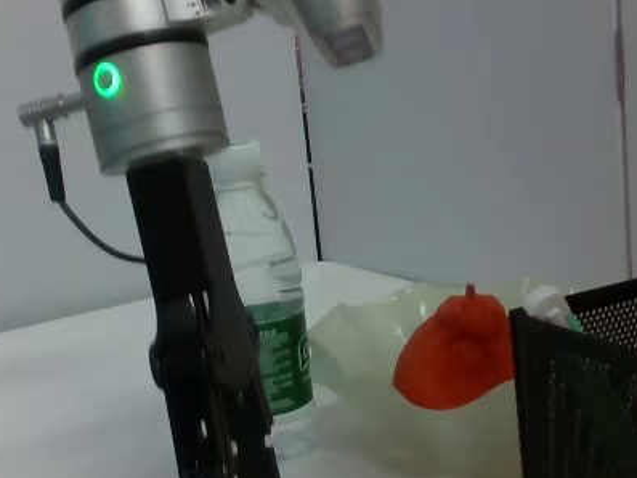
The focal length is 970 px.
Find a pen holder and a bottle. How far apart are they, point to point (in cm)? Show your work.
Pen holder: pixel (631, 405), depth ≈ 34.6 cm
Bottle: pixel (260, 246), depth ≈ 52.8 cm
Offset across the image ≈ 13.9 cm
Depth offset = 52.8 − 34.6 = 18.2 cm
Distance = √(offset across the image² + depth offset²) = √(13.9² + 18.2²) = 22.9 cm
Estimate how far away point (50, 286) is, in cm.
94.4
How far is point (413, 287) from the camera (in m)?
0.673
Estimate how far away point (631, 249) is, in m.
0.686
